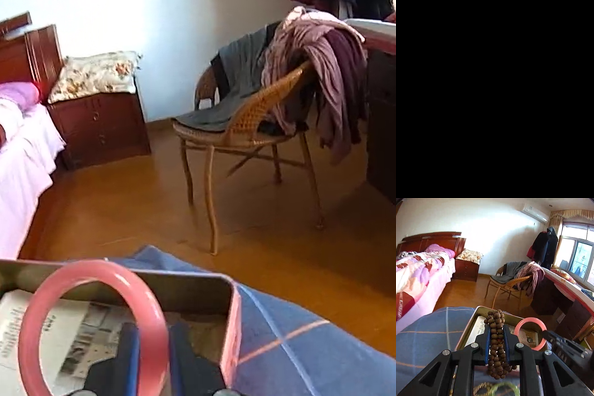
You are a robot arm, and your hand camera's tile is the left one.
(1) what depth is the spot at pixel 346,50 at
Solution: Roughly 34.3 inches
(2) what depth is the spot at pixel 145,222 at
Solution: Roughly 57.4 inches
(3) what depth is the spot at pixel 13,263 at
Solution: Roughly 8.8 inches
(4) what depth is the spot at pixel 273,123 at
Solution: Roughly 42.0 inches
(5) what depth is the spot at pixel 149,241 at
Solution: Roughly 52.8 inches
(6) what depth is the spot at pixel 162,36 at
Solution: Roughly 82.7 inches
